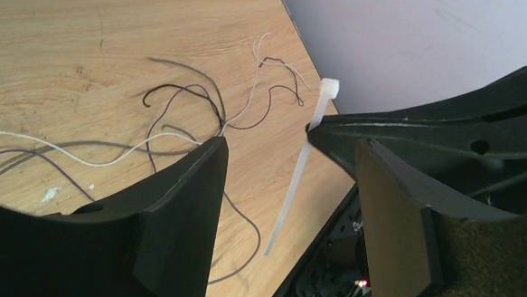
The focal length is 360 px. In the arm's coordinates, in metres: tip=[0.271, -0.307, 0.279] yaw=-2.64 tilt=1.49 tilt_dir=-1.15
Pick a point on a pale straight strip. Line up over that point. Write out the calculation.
Pale straight strip: at (330, 85)
Going straight down, the gripper lands at: (56, 245)
Error right in the image ≈ 0.009 m
Error up in the image ≈ 0.026 m
Image right, in the arm's axes = (cos(yaw), sin(yaw)) = (cos(-2.64), sin(-2.64)) = (-0.877, -0.481)
Image up, in the arm's axes = (-sin(yaw), cos(yaw)) = (0.481, -0.877)
Move = error right × image right + error up × image up = 0.009 × (-0.877, -0.481) + 0.026 × (0.481, -0.877) = (0.005, -0.027) m
New position = tip + move = (0.271, -0.307) + (0.005, -0.027) = (0.276, -0.334) m
Length of the move = √(0.005² + (-0.027)²) = 0.027 m
Already lined up (within 0.02 m)? 0.027 ≥ 0.02, so no
